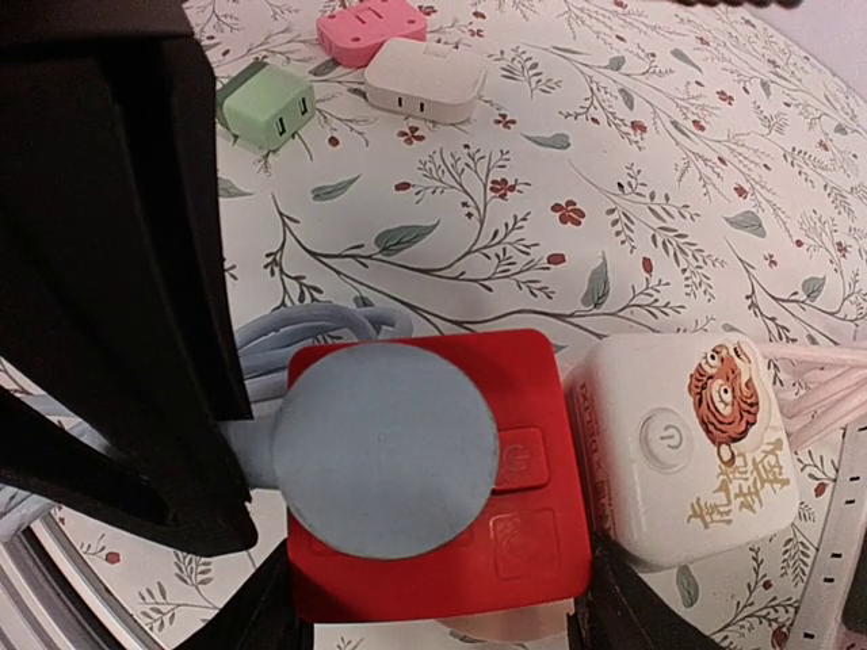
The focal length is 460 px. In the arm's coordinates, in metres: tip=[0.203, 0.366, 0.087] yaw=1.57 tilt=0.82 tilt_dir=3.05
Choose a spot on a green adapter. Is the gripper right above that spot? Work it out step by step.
Green adapter: pixel (266, 102)
Spot straight below the gripper: (440, 560)
Offset right in the image ≈ -0.081 m
Offset up in the image ≈ 0.199 m
Image right, in the arm's axes = (cos(yaw), sin(yaw)) = (cos(1.57), sin(1.57)) = (0.001, 1.000)
Image up, in the arm's axes = (-sin(yaw), cos(yaw)) = (-1.000, 0.001)
Move = offset right × image right + offset up × image up = -0.081 × (0.001, 1.000) + 0.199 × (-1.000, 0.001) = (-0.199, -0.081) m
Target = tip + move = (0.203, 0.366) + (-0.199, -0.081) = (0.004, 0.285) m
Distance to move = √((-0.199)² + (-0.081)²) = 0.215 m
Lined up (within 0.02 m)? 0.215 ≥ 0.02, so no
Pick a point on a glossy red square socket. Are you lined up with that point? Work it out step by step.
Glossy red square socket: pixel (522, 555)
Spot straight below the gripper: (440, 560)
Offset right in the image ≈ 0.013 m
Offset up in the image ≈ 0.003 m
Image right, in the arm's axes = (cos(yaw), sin(yaw)) = (cos(1.57), sin(1.57)) = (0.001, 1.000)
Image up, in the arm's axes = (-sin(yaw), cos(yaw)) = (-1.000, 0.001)
Move = offset right × image right + offset up × image up = 0.013 × (0.001, 1.000) + 0.003 × (-1.000, 0.001) = (-0.003, 0.013) m
Target = tip + move = (0.203, 0.366) + (-0.003, 0.013) = (0.200, 0.379) m
Distance to move = √((-0.003)² + 0.013²) = 0.013 m
Lined up (within 0.02 m)? 0.013 < 0.02, so yes
